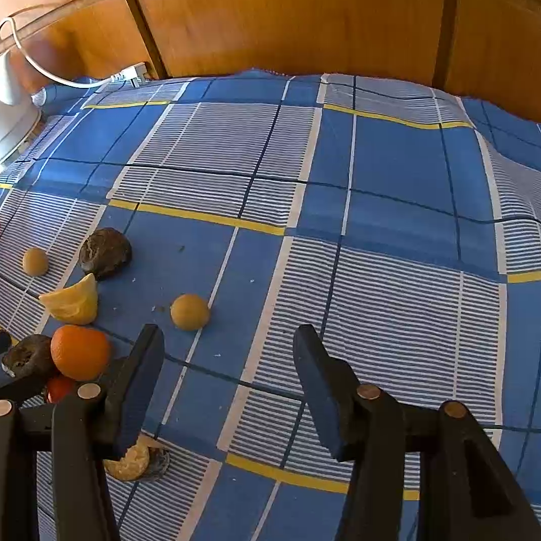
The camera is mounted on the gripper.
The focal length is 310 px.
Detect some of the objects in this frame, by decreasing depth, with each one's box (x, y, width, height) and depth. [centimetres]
- dark brown dried mushroom: [79, 228, 53, 52], 22.3 cm
- yellow lemon wedge: [38, 273, 61, 52], 19.8 cm
- red tomato: [46, 375, 30, 29], 17.1 cm
- beige cookie piece: [104, 434, 46, 47], 13.6 cm

